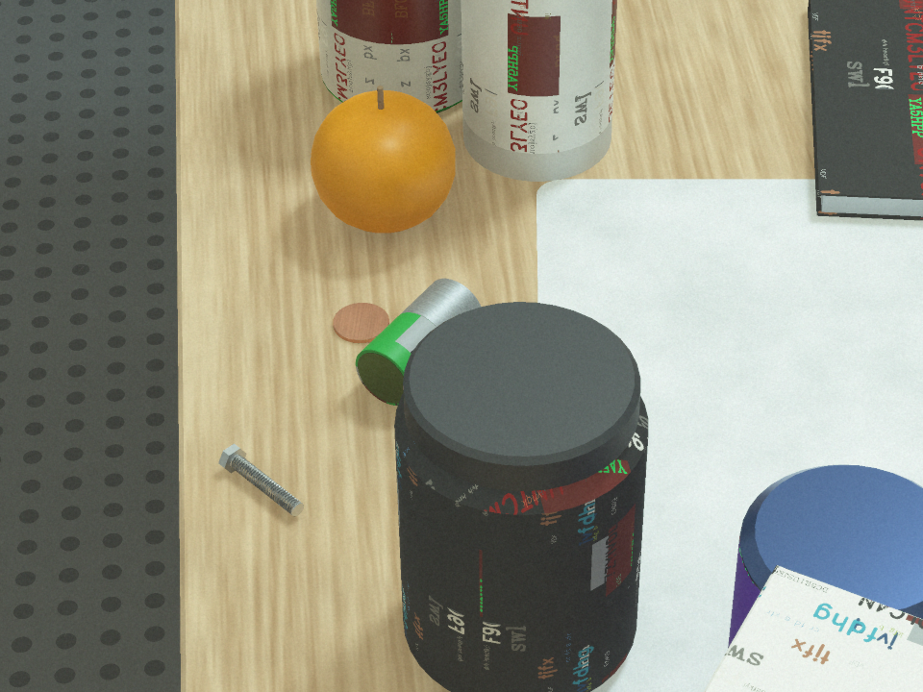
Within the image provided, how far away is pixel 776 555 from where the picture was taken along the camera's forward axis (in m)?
0.653

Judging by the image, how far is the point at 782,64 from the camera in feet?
3.401

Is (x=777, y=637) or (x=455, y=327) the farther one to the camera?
(x=455, y=327)

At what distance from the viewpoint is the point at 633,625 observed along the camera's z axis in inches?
30.35

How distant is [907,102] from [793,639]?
471 mm

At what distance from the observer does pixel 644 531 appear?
2.709 ft

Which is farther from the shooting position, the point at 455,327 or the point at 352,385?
the point at 352,385

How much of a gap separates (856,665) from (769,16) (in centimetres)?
55.2

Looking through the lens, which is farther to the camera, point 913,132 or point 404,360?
point 913,132

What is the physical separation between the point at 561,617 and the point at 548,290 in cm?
22.2

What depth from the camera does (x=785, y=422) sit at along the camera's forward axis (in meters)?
0.866

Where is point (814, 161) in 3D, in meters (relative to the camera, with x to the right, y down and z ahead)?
(0.152, -0.079, 0.982)

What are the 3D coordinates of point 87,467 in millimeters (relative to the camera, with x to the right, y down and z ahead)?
(-354, 115, 2172)

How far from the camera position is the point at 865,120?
38.78 inches

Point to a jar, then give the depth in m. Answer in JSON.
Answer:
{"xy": [520, 500], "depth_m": 0.696}

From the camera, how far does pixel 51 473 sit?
2.167 metres

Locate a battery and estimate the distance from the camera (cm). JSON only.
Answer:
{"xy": [406, 333], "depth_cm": 86.7}

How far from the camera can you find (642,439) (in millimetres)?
717

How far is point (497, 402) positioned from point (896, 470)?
0.210 m
